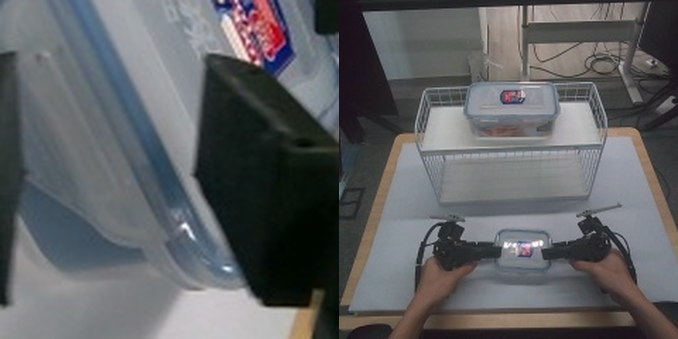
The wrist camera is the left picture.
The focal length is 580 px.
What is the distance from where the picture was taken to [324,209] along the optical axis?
8.3 centimetres

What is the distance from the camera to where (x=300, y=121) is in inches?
3.37

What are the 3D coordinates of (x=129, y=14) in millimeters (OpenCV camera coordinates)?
(-8, -30, 110)

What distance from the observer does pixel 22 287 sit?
0.134 m

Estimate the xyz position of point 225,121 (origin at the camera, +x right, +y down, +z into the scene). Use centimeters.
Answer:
(0.9, -0.8, 9.8)

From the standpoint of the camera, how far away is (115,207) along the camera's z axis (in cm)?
11.5

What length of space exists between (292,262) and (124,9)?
55 mm

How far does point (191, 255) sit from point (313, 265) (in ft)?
0.089

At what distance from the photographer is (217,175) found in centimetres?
10.1

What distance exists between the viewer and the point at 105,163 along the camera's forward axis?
0.364 feet

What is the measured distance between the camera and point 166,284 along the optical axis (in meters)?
0.171

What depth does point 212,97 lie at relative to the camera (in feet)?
0.336

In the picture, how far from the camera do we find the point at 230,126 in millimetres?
95

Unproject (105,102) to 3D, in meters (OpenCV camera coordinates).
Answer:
(-0.012, -0.012, 0.104)

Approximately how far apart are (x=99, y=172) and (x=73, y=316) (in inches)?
1.84
